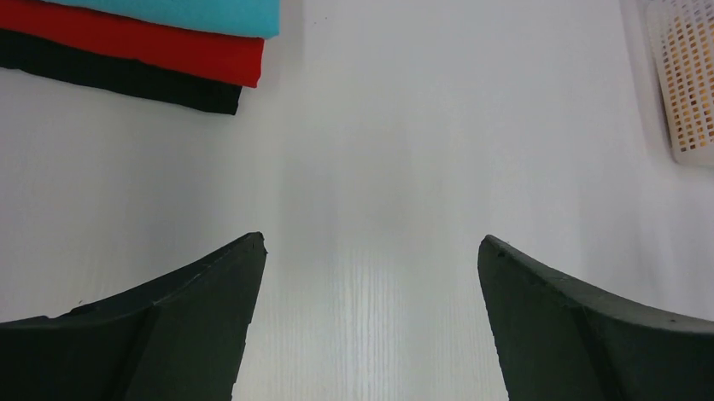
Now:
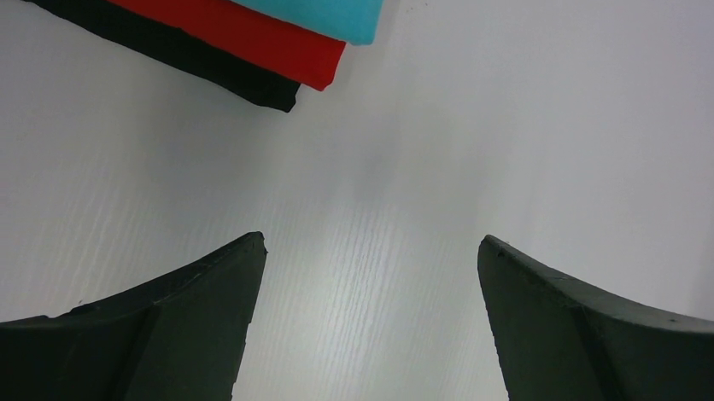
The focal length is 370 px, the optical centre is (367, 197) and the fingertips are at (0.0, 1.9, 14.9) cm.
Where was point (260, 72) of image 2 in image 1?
[203, 84]
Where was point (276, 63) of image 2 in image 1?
[213, 70]
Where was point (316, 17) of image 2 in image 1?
[228, 21]
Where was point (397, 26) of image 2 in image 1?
[307, 36]
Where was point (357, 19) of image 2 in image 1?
[263, 15]
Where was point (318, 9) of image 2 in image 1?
[228, 14]
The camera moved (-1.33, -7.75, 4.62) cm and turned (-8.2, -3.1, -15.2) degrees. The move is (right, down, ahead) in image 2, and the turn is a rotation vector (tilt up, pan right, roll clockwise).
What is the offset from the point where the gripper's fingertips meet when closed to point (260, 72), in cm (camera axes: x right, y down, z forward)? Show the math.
Same point in image 1: (203, 84)
Lens distortion: small
With the camera's turn undone = (203, 84) rotated by (8.2, 3.1, 15.2) degrees = (260, -13)
Disparity in y = -13 - 72 = -85 px
Pixels from centre = -13 - 197 = -210 px
Depth = (focal length · move down - pixels from centre · move ahead) / disparity = (370 · (-7.75) - (-210) · 4.62) / (-85) = (-2867.5 - (-970.2)) / (-85) = -1897.3 / (-85) = 22.3 cm
Right of the camera = (x - centre x) · depth / focal length = (260 - 367) · 22.3 / 370 = -6.4 cm
Down from the camera = (y - centre y) · depth / focal length = (72 - 197) · 22.3 / 370 = -7.5 cm
From the fingertips = (right, down, depth) - fingertips = (-6.4, -7.5, 22.3) - (0.0, 1.9, 14.9) = (-6.4, -9.4, 7.4) cm
Between the fingers? no
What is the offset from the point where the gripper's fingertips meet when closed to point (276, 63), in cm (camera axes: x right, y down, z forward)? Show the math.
Same point in image 1: (213, 70)
Lens distortion: small
With the camera's turn undone = (213, 70) rotated by (8.2, 3.1, 15.2) degrees = (273, -25)
Disparity in y = -25 - 63 = -88 px
Pixels from centre = -25 - 197 = -222 px
Depth = (focal length · move down - pixels from centre · move ahead) / disparity = (370 · (-7.75) - (-222) · 4.62) / (-88) = (-2867.5 - (-1025.64)) / (-88) = -1841.86 / (-88) = 20.9 cm
Right of the camera = (x - centre x) · depth / focal length = (276 - 367) · 20.9 / 370 = -5.1 cm
Down from the camera = (y - centre y) · depth / focal length = (63 - 197) · 20.9 / 370 = -7.6 cm
From the fingertips = (right, down, depth) - fingertips = (-5.1, -7.6, 20.9) - (0.0, 1.9, 14.9) = (-5.1, -9.5, 6.0) cm
Between the fingers? no
